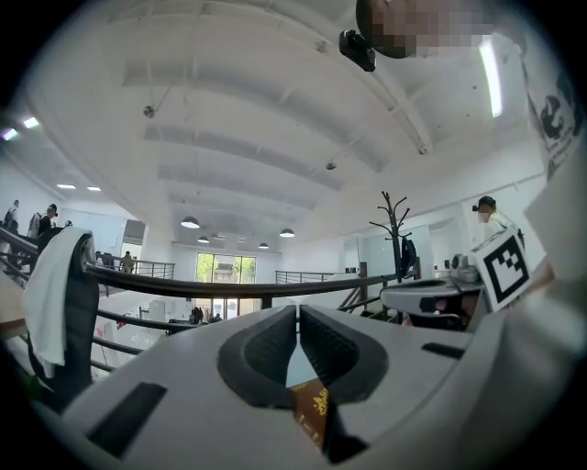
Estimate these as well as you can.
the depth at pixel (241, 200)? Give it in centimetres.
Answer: 456.2 cm from the camera.
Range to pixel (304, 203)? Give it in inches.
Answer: Its depth is about 200.4 in.
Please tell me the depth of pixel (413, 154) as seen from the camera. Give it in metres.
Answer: 2.401 m.
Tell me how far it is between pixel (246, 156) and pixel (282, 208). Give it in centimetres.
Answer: I get 252.8 cm.
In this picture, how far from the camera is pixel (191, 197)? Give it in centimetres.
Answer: Roughly 408.4 cm from the viewpoint.
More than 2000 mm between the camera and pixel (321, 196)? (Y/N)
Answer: Y
